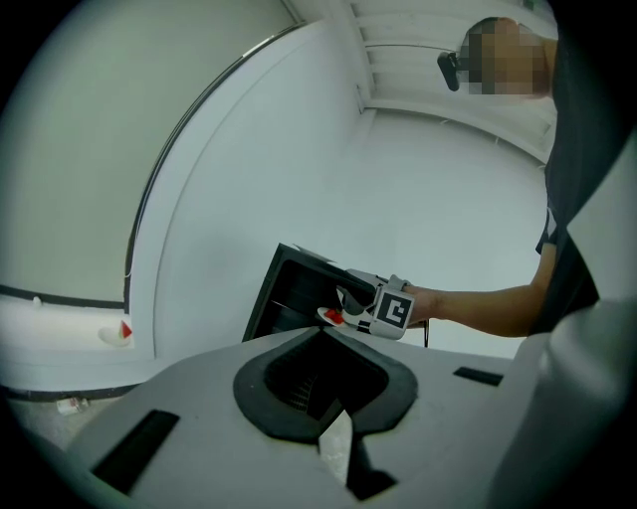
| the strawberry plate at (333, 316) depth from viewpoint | 19 in |
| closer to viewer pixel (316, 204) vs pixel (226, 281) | Pixel (226, 281) |
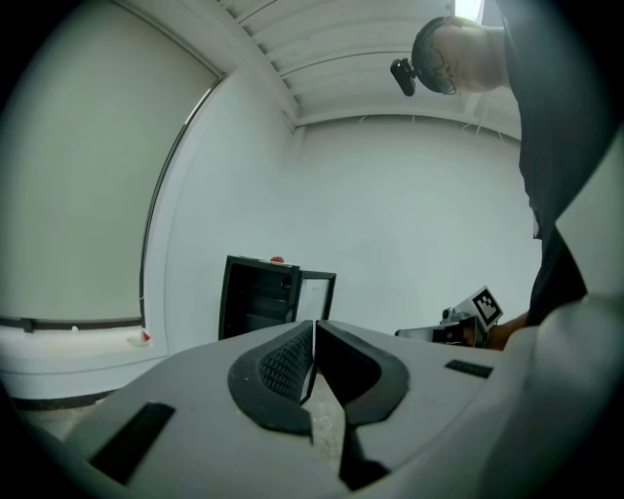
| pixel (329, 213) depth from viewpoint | 52 in |
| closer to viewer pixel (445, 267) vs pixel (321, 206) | Pixel (445, 267) |
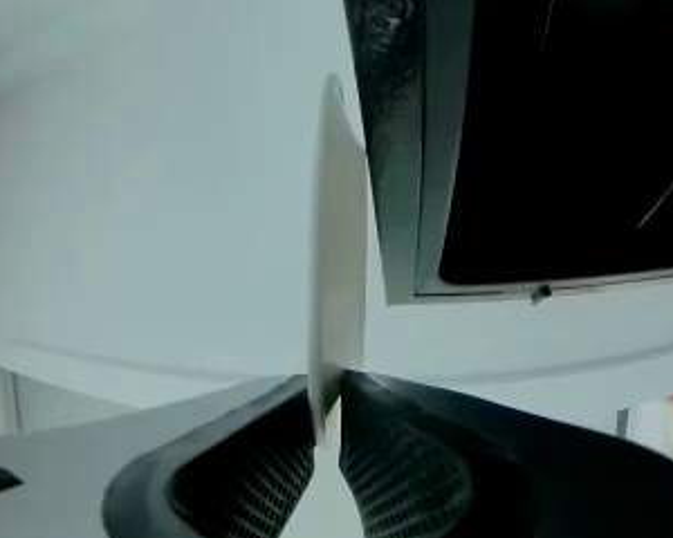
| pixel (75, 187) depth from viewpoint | 30 in |
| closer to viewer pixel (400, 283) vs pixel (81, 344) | Pixel (400, 283) |
